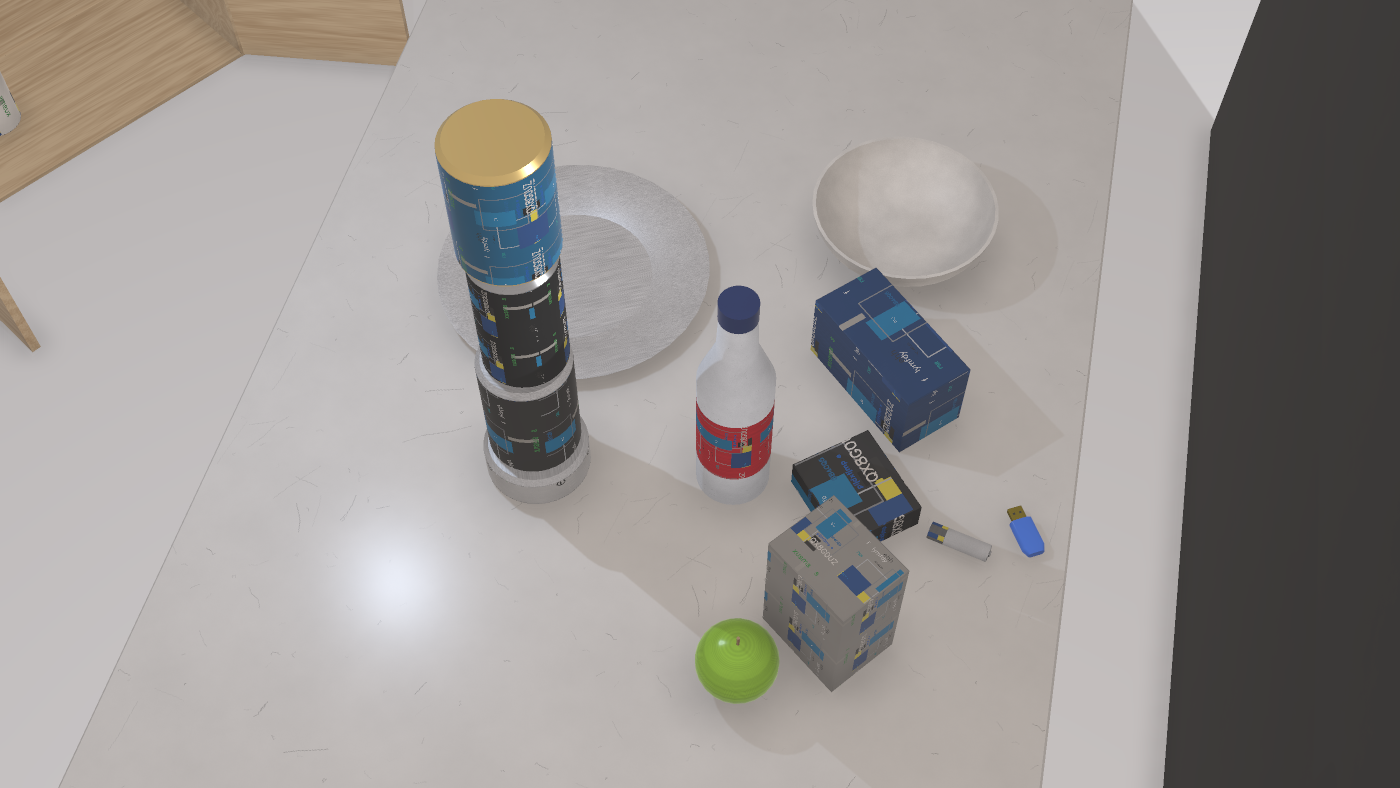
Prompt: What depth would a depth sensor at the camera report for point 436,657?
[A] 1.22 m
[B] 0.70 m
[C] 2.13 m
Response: A

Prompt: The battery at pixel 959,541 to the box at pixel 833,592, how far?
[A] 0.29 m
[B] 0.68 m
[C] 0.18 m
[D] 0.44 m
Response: C

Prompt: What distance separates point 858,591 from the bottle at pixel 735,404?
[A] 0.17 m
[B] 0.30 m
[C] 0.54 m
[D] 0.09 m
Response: A

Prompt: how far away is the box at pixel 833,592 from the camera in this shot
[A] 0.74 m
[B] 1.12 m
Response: B

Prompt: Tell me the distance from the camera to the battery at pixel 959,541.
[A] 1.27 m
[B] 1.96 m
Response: A

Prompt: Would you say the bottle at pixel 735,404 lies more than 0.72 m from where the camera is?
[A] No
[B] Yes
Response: B

